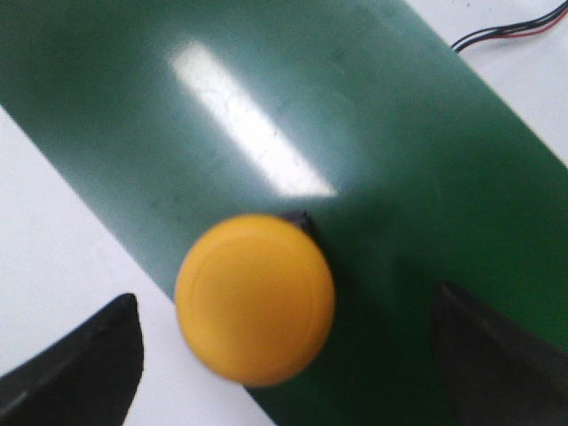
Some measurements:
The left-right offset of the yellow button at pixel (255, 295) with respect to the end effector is 8 mm left.
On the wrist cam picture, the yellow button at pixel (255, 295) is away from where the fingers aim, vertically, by 15 mm up.
